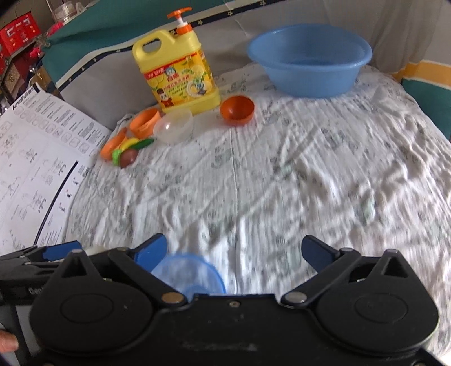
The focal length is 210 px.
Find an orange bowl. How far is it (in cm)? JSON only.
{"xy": [236, 109], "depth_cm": 39.6}
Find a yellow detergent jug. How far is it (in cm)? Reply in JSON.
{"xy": [177, 73], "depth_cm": 39.6}
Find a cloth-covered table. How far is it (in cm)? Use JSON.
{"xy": [281, 174], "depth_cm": 29.3}
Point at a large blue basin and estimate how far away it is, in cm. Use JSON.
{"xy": [308, 59], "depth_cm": 46.6}
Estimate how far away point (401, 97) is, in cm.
30.8
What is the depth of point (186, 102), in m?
0.451
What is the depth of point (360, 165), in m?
0.256
